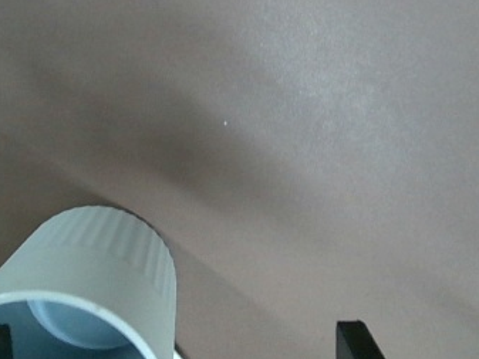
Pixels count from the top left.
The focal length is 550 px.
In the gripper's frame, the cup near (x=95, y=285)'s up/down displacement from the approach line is 0.6 centimetres up.
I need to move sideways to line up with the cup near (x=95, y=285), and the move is 2.8 centimetres to the left.
